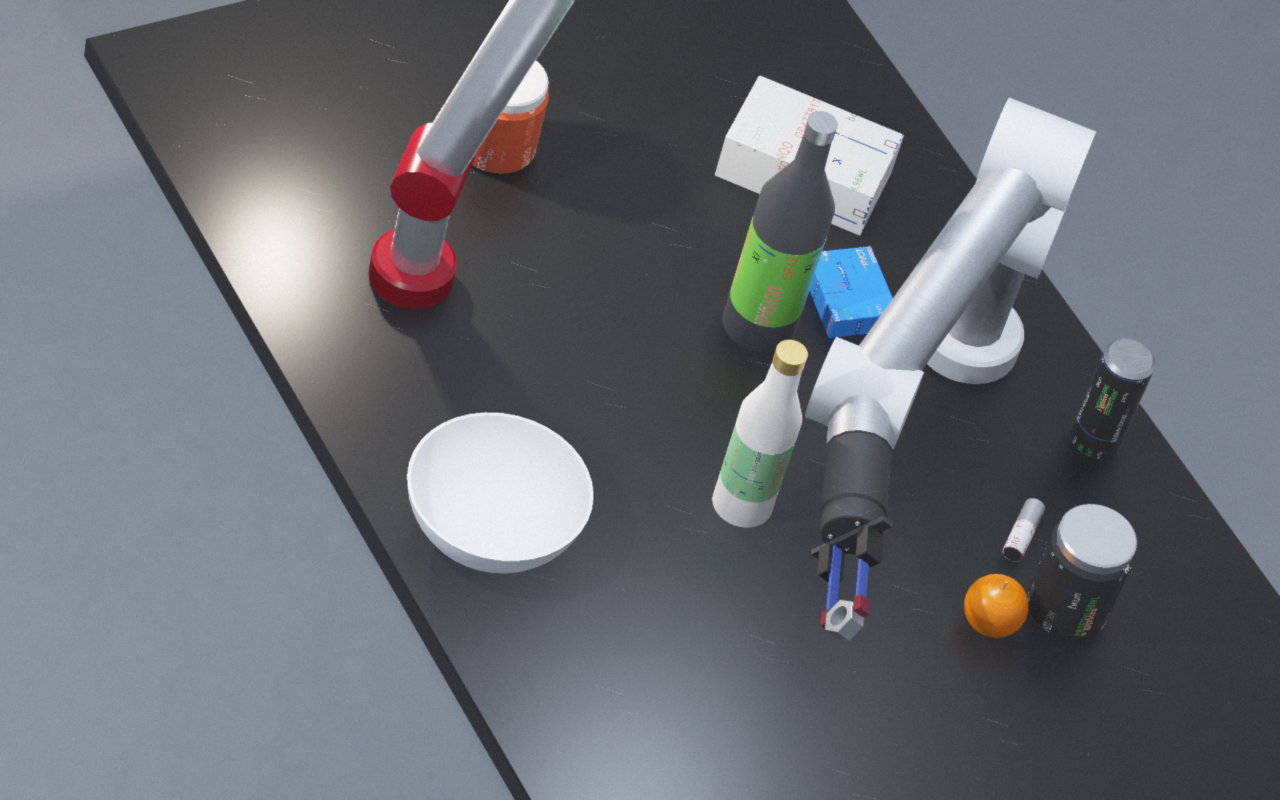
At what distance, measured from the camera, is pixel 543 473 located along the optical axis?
3.829 meters

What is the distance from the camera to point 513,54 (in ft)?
12.129

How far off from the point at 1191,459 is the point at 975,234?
1388mm

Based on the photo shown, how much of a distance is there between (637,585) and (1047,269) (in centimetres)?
164.4

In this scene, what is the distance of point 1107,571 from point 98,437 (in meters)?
1.538

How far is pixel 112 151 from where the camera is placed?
5137mm

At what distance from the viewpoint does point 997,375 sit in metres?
4.042

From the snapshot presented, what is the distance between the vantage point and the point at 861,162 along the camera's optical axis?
4.132 metres

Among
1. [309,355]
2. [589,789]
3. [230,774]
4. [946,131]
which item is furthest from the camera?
[946,131]

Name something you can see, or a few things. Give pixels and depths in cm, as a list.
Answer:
- box (778, 139): 413.1 cm
- battery (1023, 530): 390.4 cm

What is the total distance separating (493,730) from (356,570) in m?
1.139

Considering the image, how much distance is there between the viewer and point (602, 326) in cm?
400.2

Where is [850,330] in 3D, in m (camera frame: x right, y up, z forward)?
(0.215, 0.071, 4.048)

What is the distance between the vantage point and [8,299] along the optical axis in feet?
16.230

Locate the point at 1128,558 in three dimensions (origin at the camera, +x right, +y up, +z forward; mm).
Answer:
(465, -151, 3776)

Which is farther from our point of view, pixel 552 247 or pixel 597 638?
pixel 552 247

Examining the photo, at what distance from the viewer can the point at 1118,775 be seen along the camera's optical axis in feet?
12.334

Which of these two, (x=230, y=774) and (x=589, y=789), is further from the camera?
(x=230, y=774)
